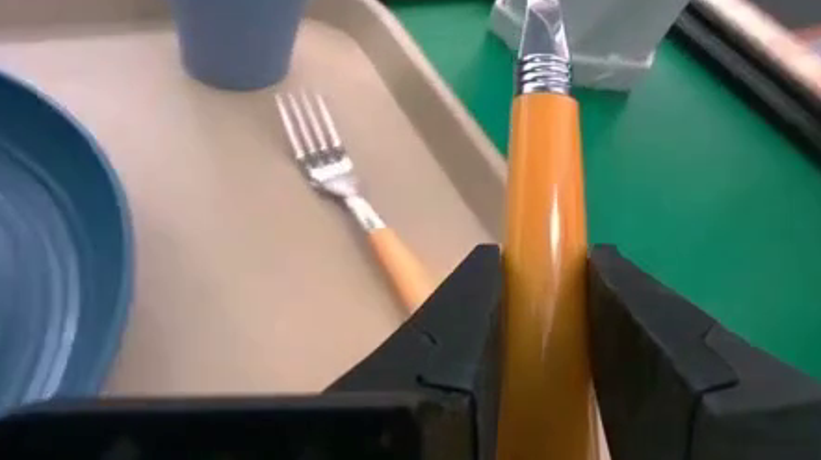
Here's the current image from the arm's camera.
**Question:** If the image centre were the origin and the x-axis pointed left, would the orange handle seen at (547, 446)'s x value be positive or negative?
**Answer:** Negative.

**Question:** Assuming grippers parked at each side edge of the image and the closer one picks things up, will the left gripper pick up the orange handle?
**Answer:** No.

